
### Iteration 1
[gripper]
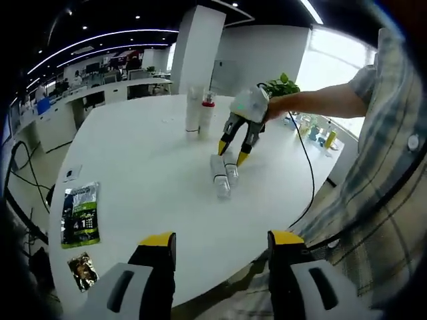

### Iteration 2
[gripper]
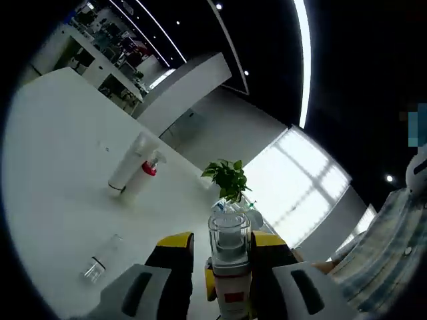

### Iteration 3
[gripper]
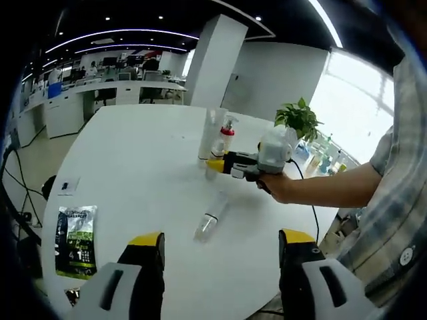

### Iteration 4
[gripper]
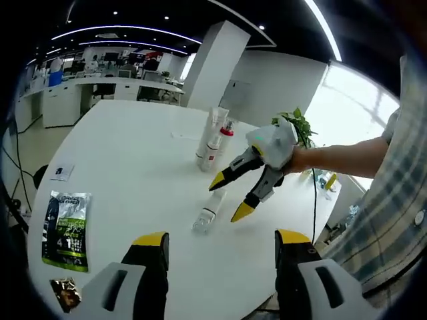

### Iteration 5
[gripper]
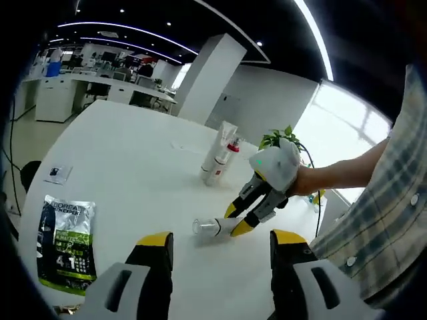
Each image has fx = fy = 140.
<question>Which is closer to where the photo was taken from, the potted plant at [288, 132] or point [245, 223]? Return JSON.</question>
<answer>{"answer": "point [245, 223]"}</answer>
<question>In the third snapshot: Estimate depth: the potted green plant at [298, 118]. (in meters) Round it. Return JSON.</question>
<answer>{"answer_m": 0.87}</answer>
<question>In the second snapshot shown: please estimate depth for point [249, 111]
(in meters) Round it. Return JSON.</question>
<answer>{"answer_m": 3.05}</answer>
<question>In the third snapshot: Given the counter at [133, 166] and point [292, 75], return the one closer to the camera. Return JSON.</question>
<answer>{"answer": "counter at [133, 166]"}</answer>
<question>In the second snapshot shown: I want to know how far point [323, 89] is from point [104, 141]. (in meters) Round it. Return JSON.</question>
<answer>{"answer_m": 2.56}</answer>
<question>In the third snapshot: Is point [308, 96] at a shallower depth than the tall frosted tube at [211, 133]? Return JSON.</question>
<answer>{"answer": false}</answer>
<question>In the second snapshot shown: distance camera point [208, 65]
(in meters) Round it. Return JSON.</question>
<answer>{"answer_m": 2.20}</answer>
